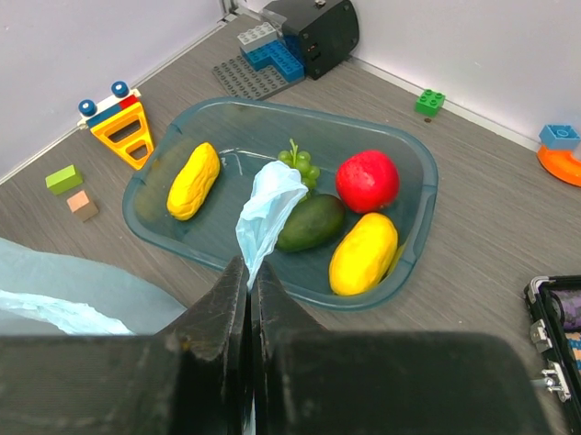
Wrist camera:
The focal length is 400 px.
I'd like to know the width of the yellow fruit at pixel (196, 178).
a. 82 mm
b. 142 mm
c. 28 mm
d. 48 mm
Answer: d. 48 mm
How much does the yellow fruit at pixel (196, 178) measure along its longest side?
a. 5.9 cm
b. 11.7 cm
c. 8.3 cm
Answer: b. 11.7 cm
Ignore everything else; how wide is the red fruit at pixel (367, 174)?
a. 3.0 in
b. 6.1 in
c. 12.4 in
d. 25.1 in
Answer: a. 3.0 in
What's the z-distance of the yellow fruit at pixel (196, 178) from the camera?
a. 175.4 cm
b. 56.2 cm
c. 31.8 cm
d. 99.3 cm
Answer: b. 56.2 cm
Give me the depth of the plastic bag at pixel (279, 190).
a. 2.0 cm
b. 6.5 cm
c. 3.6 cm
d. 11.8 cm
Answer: d. 11.8 cm
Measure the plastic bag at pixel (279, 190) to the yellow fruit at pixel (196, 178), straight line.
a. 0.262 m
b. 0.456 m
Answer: b. 0.456 m
